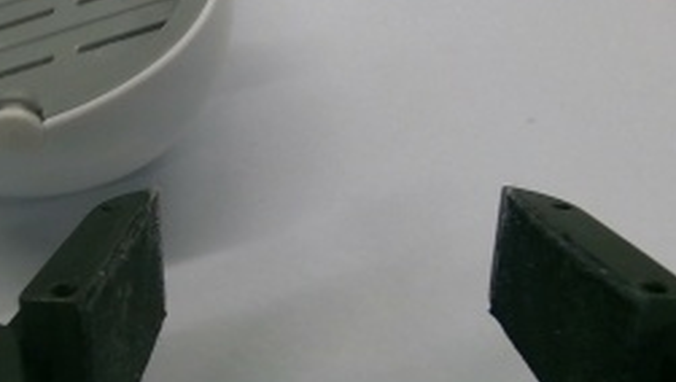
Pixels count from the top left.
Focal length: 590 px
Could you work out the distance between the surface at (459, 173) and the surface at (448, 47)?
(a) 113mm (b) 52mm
b

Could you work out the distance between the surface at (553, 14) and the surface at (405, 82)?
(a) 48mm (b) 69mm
b

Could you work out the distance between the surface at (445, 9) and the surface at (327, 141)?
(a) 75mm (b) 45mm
a

